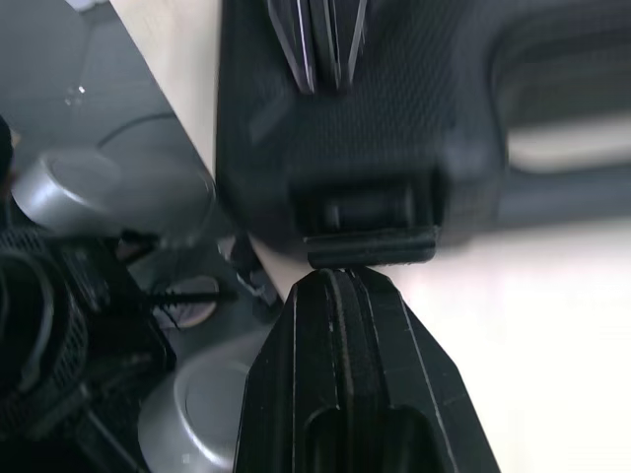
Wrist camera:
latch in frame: Yes.
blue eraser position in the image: Not in the image.
